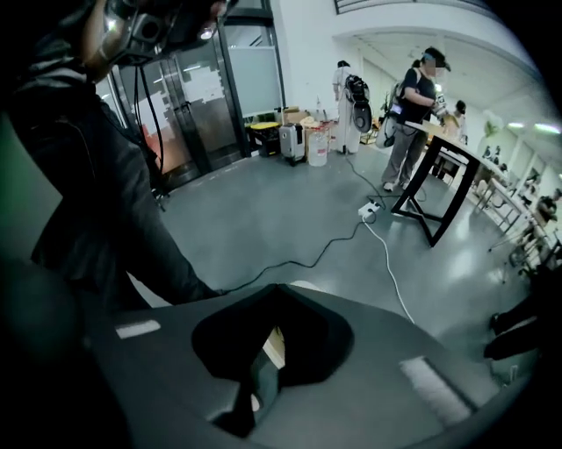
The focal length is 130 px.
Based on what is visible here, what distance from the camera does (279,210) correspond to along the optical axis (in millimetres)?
1148

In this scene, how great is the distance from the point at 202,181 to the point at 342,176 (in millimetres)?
1951

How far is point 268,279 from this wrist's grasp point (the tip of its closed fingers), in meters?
0.698

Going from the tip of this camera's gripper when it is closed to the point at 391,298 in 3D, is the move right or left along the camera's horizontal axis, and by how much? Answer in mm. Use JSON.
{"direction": "right", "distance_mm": 632}

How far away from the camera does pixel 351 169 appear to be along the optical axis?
1.558 metres

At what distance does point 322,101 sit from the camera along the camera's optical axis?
67.13 inches

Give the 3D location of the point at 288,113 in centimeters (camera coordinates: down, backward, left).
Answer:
(-156.4, -163.8, -15.1)

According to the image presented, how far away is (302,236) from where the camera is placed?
924 millimetres

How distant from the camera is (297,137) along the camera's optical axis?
1.511 m

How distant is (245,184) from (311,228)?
1.003 m

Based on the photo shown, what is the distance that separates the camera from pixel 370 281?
63.3cm

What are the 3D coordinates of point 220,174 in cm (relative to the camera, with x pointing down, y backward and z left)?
(-72.1, -192.5, 89.7)

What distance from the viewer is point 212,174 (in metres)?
1.957

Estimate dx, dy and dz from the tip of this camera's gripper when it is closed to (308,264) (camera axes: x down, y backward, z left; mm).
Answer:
(216, -665, -191)

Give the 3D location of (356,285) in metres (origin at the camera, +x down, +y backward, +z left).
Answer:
(0.367, -0.637, -0.436)

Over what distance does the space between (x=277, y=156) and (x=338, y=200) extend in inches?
55.50

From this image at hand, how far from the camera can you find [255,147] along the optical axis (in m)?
2.243

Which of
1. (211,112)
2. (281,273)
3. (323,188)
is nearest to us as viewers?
(281,273)

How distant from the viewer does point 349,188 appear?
1.261m

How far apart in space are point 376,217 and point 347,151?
1.580m

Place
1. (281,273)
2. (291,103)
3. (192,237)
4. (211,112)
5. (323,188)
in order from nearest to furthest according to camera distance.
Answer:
(281,273) < (192,237) < (323,188) < (211,112) < (291,103)

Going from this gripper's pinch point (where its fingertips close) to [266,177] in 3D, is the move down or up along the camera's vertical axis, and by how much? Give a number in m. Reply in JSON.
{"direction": "up", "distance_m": 0.584}

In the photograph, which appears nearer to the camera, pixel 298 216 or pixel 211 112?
pixel 298 216

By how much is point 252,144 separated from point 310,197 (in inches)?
67.90

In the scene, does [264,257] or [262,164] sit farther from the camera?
[262,164]

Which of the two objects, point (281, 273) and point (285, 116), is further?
point (285, 116)

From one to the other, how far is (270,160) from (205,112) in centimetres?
128.6
